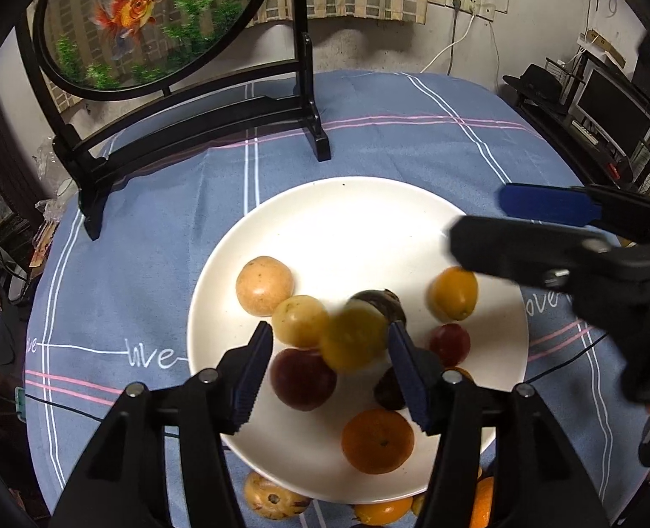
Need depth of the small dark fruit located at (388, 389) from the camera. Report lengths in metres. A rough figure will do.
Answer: roughly 0.15 metres
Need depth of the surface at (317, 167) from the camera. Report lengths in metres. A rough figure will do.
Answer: roughly 0.29 metres
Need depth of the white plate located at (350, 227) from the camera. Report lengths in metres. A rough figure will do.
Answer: roughly 0.23 metres
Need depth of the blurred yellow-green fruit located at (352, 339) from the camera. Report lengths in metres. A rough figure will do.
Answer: roughly 0.14 metres
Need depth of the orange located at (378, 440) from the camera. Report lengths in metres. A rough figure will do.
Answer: roughly 0.12 metres
